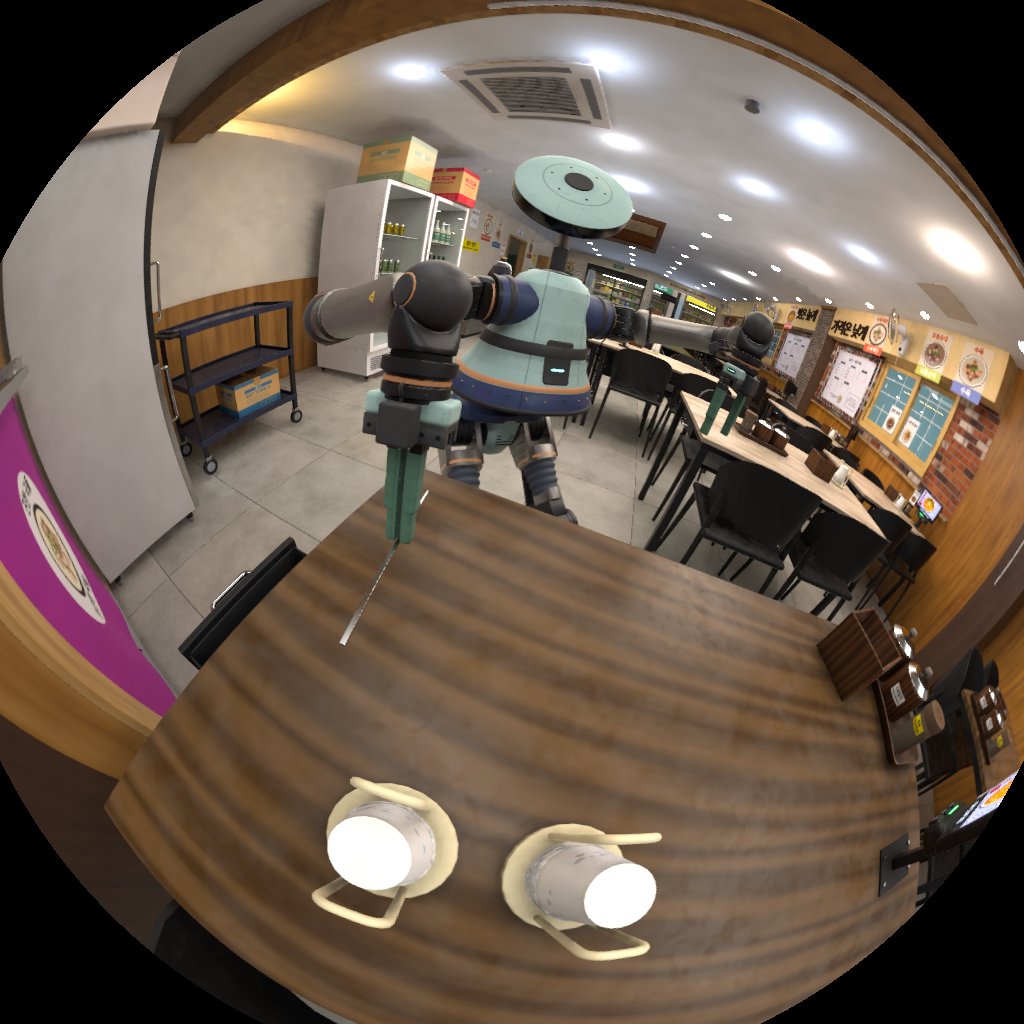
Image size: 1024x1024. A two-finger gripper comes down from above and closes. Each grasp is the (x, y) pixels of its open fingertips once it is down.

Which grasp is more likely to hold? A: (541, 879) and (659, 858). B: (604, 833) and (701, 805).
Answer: A

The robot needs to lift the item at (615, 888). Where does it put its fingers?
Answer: [[543, 941], [659, 883]]

